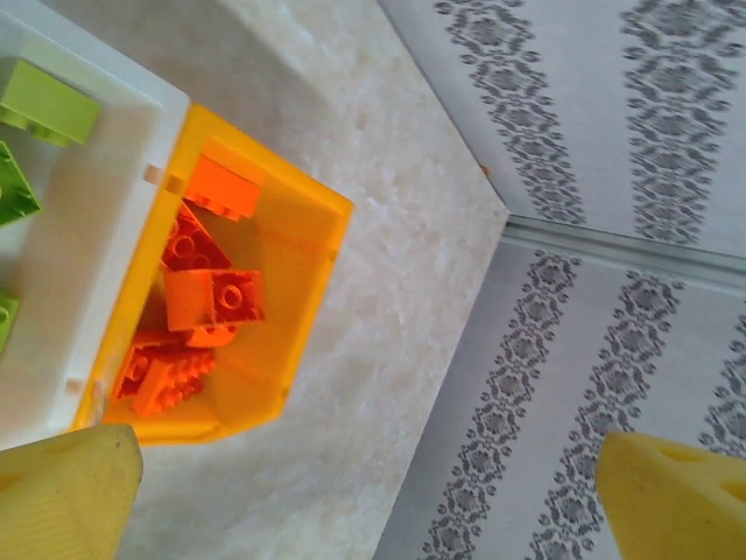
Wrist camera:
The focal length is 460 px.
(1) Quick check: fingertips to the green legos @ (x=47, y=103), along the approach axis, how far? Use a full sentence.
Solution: For the fingertips to be even with the green legos @ (x=47, y=103), the arm must advance 0.127 meters.
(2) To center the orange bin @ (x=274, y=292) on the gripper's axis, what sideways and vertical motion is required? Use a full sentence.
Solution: Aligning the claw with the orange bin @ (x=274, y=292) in the end effector's frame takes 0.059 meters left and 0.059 meters down.
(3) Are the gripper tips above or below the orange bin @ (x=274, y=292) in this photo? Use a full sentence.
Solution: In the photo, the gripper tips are below the orange bin @ (x=274, y=292).
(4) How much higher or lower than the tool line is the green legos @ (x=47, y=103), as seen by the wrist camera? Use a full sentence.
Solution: Aligning the fingers with the green legos @ (x=47, y=103), as seen in the wrist camera, takes a vertical move of 0.057 meters up.
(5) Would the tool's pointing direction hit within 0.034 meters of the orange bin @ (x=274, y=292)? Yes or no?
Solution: No
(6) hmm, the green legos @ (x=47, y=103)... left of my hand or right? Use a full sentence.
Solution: Compared with the jaws, the green legos @ (x=47, y=103) is off to the left.
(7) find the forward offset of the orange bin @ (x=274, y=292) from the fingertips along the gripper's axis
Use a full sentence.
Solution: The remaining forward travel before the fingers are even with the orange bin @ (x=274, y=292) is 0.186 meters.
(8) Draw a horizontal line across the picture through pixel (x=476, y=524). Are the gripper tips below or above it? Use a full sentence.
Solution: The gripper tips appear above pixel (x=476, y=524) in the picture.
